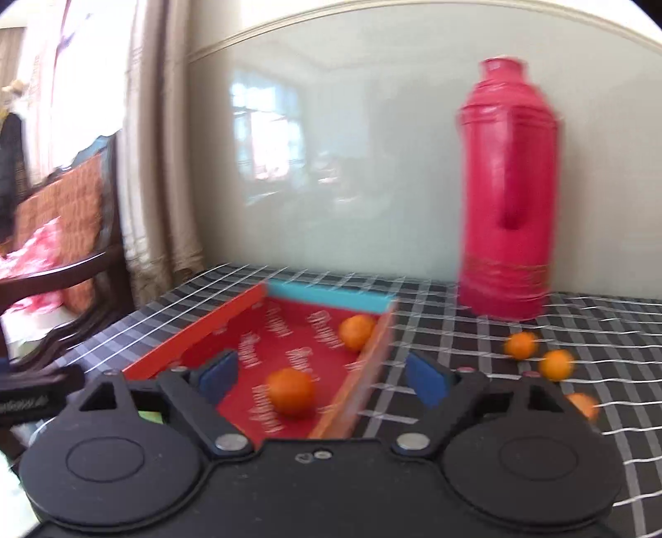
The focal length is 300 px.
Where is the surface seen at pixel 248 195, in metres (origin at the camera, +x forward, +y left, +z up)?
(0.634, 0.162, 0.183)

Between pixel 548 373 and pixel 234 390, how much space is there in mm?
306

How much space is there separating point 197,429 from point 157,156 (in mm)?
671

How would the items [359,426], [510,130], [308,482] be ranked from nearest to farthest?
[308,482]
[359,426]
[510,130]

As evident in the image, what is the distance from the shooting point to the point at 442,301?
1.423 ft

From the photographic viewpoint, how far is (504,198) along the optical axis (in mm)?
302

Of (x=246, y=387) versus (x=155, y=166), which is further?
(x=155, y=166)

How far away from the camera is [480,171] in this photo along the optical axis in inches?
13.17

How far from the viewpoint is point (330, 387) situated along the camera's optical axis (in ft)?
0.897

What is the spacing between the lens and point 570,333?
0.992ft

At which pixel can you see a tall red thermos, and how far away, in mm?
(509, 195), 297 mm

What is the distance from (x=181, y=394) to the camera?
73 mm

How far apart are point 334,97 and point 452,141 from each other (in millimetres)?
229

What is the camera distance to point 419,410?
9.40 inches

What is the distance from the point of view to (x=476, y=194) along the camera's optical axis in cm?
35.4

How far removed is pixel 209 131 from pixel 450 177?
0.533 metres

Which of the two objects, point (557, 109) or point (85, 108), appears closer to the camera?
point (557, 109)

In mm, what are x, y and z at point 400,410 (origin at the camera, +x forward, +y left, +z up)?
(241, -66, -111)
